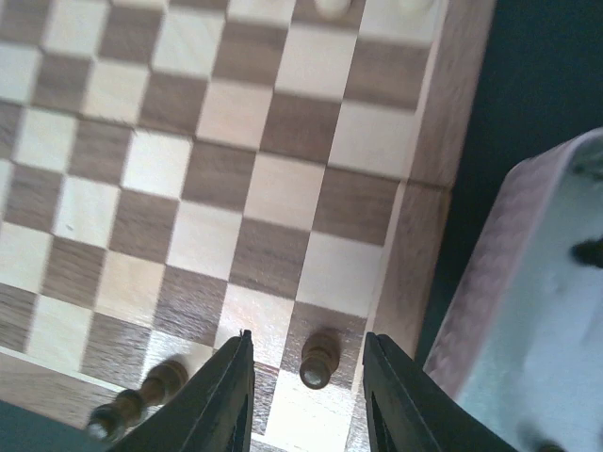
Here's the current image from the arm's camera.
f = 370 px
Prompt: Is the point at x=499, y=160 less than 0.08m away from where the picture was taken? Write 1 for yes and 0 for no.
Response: 0

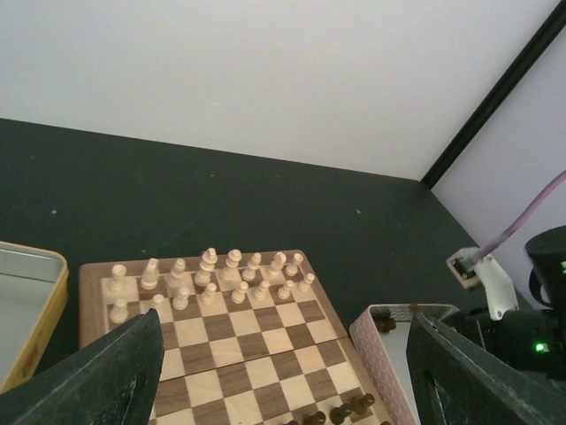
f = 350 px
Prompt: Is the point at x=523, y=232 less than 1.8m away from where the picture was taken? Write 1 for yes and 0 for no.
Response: 1

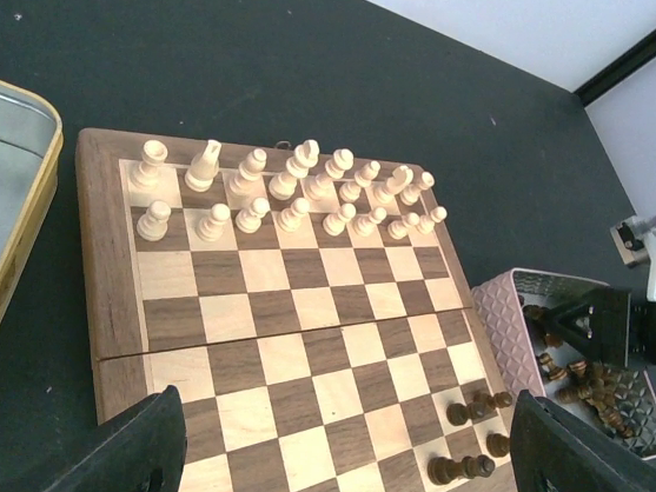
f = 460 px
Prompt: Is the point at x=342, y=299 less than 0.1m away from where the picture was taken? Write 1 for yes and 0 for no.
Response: 0

